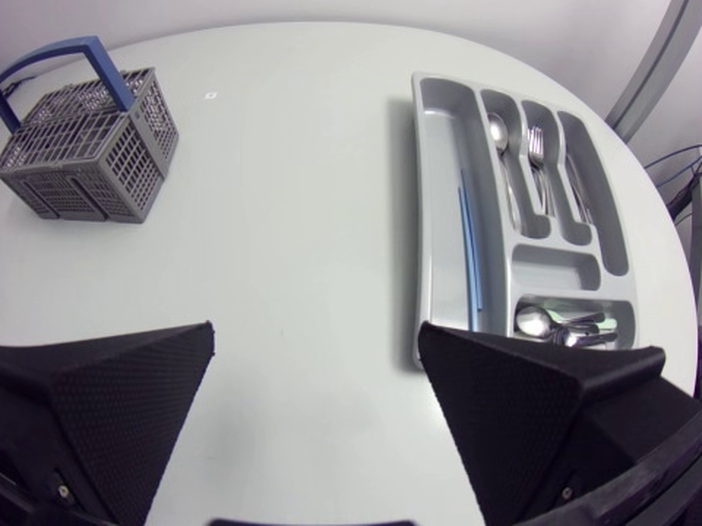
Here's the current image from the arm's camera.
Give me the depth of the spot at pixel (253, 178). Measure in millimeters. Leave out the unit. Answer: 362
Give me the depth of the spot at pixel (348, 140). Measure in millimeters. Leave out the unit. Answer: 395
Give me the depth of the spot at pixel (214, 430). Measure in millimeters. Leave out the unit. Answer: 250
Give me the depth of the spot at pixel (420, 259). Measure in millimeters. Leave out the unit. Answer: 289
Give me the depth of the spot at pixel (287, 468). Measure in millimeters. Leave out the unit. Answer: 243
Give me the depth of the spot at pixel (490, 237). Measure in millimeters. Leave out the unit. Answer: 323
